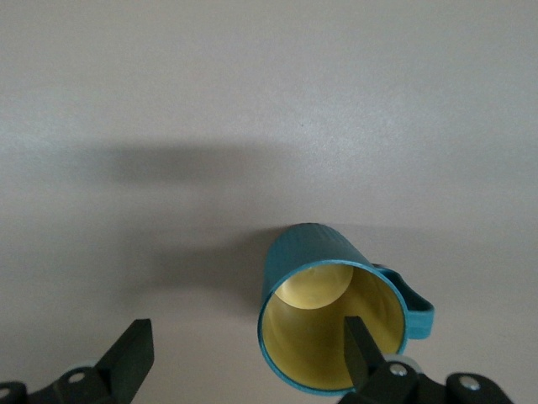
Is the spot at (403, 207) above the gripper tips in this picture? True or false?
True
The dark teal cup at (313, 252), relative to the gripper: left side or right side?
Right
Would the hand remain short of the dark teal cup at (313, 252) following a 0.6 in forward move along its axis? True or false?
True
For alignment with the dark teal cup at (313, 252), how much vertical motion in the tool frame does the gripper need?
Up by 1.1 in
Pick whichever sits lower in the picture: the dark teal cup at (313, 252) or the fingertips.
The fingertips
